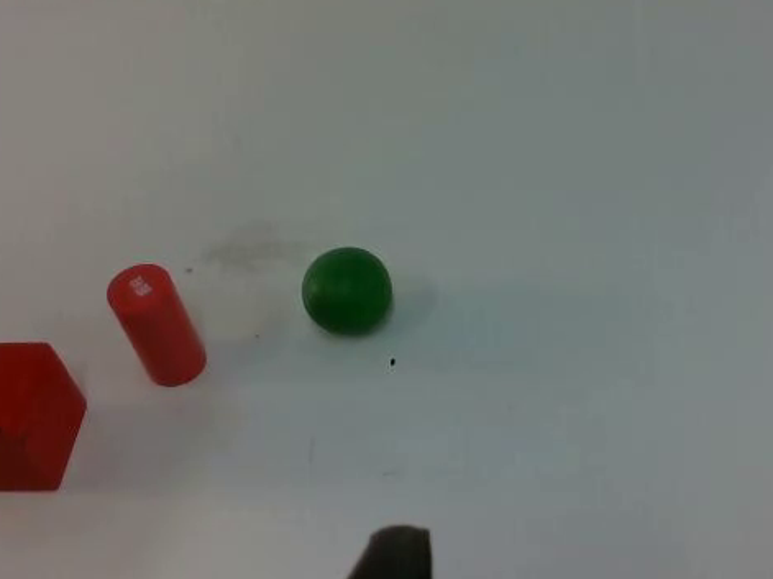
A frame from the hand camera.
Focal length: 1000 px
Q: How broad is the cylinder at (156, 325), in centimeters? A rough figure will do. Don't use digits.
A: Three centimetres.
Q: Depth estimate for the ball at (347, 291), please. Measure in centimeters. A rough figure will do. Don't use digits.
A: Forty-eight centimetres.
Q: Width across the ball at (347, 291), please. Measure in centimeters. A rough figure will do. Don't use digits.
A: Four centimetres.
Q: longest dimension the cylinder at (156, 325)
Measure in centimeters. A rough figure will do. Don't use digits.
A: Six centimetres.
